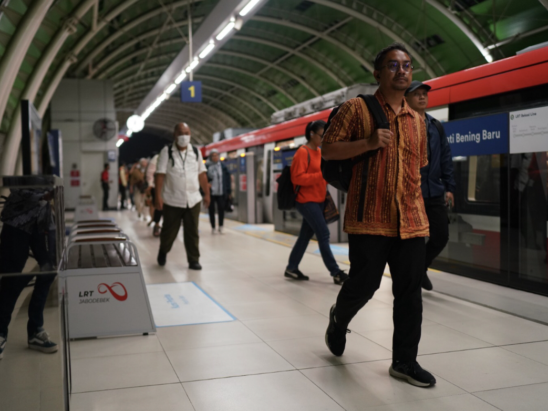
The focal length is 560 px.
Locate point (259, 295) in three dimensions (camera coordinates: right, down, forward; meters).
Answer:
(-0.14, 0.86, 5.31)

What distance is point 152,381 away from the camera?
3.02 m

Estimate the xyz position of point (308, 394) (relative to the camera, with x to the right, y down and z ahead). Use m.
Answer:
(0.18, 0.97, 2.85)

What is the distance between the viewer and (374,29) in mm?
22359

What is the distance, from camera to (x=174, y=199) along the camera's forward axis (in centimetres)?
671

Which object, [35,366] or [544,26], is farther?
[544,26]

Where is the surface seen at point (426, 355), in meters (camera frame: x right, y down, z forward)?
(0.95, 0.93, 3.48)

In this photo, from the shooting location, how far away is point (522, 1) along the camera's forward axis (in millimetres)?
16280

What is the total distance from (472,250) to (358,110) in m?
3.62

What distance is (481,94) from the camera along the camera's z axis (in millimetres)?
5802

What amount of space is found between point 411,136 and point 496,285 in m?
3.28

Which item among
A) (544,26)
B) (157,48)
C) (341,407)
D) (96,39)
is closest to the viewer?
(341,407)

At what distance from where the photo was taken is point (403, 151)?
2999 mm

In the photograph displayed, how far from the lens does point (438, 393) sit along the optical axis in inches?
112

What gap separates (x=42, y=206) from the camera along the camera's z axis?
6.37ft

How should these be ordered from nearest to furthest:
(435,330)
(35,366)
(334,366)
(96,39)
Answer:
(35,366), (334,366), (435,330), (96,39)

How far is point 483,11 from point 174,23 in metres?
9.96

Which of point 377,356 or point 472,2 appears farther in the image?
point 472,2

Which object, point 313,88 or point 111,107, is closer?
point 111,107

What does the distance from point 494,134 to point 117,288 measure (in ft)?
12.9

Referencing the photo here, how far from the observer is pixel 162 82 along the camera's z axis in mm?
20496

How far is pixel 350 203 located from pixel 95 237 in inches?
81.1

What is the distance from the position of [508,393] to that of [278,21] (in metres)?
21.6
